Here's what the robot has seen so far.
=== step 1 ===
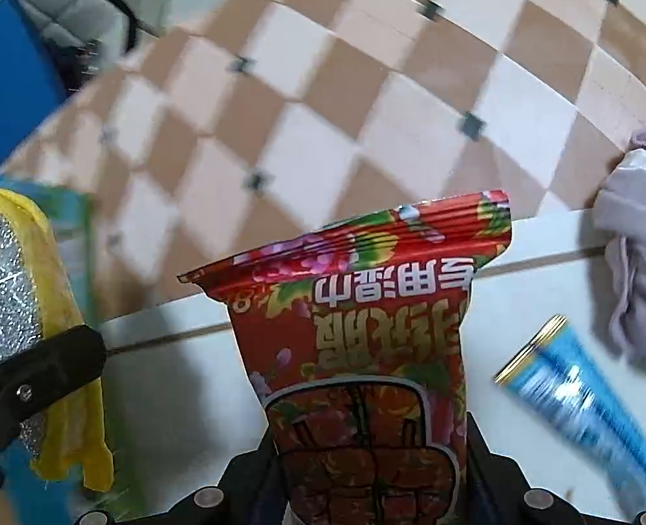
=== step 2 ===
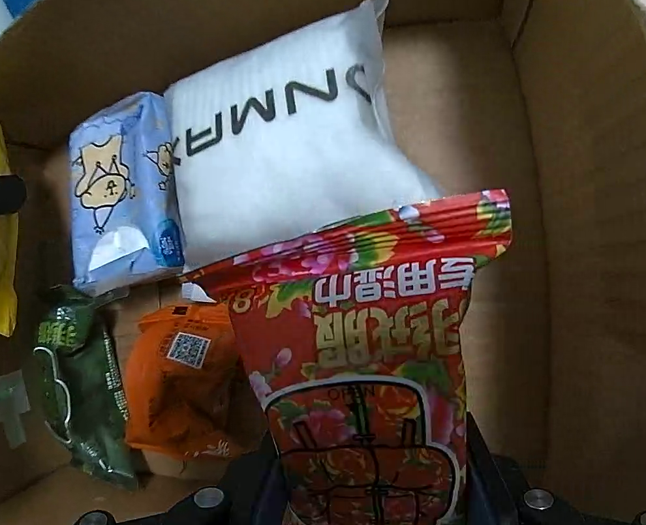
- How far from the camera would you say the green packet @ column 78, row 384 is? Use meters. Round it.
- 0.19 m
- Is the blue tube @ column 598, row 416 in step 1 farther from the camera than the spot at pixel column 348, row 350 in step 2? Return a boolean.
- true
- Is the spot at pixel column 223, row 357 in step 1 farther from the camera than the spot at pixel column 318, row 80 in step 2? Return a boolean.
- true
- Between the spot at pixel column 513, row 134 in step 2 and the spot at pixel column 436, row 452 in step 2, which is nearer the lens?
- the spot at pixel column 436, row 452 in step 2
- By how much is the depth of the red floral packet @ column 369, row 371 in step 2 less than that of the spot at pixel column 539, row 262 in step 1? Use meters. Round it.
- 0.09 m
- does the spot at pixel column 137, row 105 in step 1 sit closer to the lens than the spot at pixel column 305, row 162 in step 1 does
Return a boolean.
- false
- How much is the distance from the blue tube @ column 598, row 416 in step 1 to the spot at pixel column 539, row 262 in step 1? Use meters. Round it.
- 0.08 m
